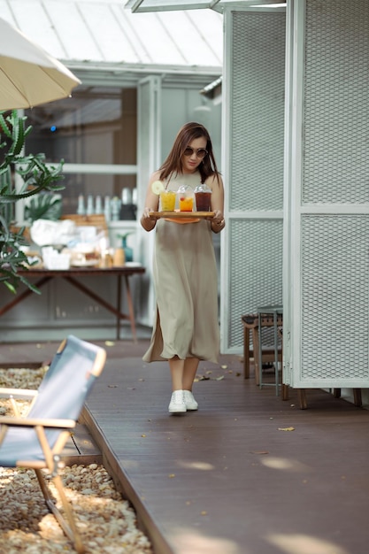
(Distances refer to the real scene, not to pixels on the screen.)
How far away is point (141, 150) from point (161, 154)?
263 mm

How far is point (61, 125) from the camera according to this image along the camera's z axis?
10477 mm

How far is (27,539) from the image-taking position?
405cm

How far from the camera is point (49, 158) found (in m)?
10.5

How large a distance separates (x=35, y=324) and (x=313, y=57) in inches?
220

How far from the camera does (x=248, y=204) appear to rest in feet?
25.7

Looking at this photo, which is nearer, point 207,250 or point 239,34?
point 207,250

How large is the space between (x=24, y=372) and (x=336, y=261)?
3.48 meters

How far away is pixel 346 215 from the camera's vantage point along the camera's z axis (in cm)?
598

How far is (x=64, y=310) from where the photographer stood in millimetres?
10562

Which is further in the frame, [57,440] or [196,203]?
[196,203]

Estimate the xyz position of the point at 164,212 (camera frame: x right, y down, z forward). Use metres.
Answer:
(-0.13, -0.40, 5.65)

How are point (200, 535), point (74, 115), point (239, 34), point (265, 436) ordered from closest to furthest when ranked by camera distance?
point (200, 535), point (265, 436), point (239, 34), point (74, 115)

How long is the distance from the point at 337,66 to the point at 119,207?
5.15 meters

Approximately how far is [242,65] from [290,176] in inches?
79.2

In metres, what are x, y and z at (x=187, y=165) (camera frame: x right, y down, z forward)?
(0.02, -0.72, 5.93)

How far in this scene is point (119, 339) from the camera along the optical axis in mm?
10555

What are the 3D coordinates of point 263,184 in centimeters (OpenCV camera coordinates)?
(68, -80, 786)

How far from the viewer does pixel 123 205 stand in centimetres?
1073

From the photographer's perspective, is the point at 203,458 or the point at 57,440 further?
the point at 203,458

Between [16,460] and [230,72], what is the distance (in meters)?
4.69

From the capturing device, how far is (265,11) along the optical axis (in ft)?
24.9

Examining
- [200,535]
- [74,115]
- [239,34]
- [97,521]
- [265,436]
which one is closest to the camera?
[200,535]
